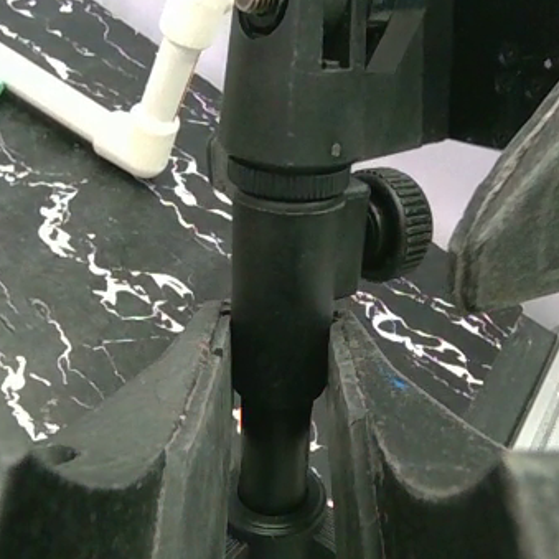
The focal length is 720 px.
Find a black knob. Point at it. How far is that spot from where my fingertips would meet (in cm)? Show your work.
Where the fingertips would meet: pixel (280, 324), depth ≈ 14.9 cm
Black knob: pixel (399, 208), depth ≈ 13.1 cm
Ahead = object depth - fingertip depth = 13.1 - 14.9 = -1.8 cm
Right of the fingertips ≈ 2.2 cm
Down from the fingertips ≈ -2.3 cm
Total distance = sqrt(ahead^2 + right^2 + down^2) = sqrt((-1.8)^2 + 2.2^2 + (-2.3)^2) = 3.7 cm
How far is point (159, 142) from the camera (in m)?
0.48
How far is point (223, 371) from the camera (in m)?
0.11
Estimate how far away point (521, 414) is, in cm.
49.4
